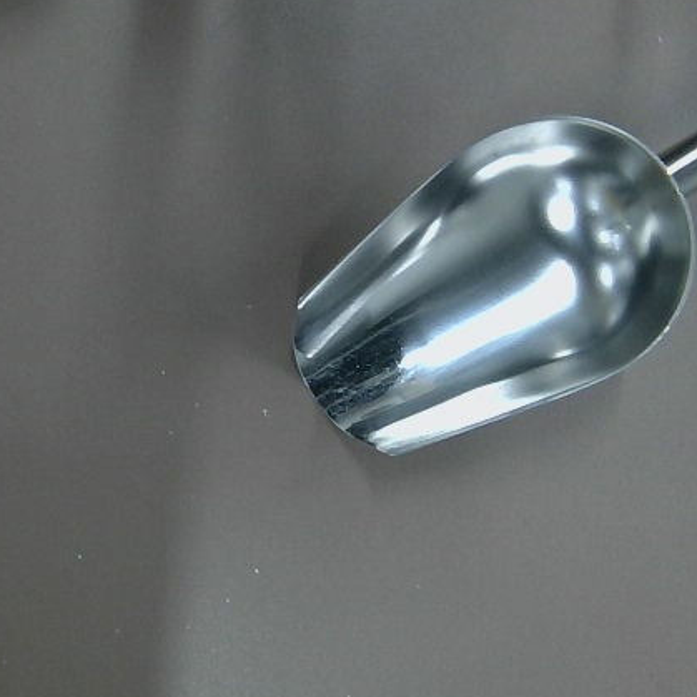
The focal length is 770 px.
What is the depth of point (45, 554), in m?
0.30
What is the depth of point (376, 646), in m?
0.30
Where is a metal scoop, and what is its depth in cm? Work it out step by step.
Location: (489, 281)
Edges: (517, 127), (608, 376)
Apparent size = √((608 − 517)² + (376 − 127)²) = 265 px
Actual size ≈ 9.5 cm
Distance = focal length × actual size ÷ apparent size = 770 × 9.5 ÷ 265 = 27.6 cm
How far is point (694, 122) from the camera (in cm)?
31.6
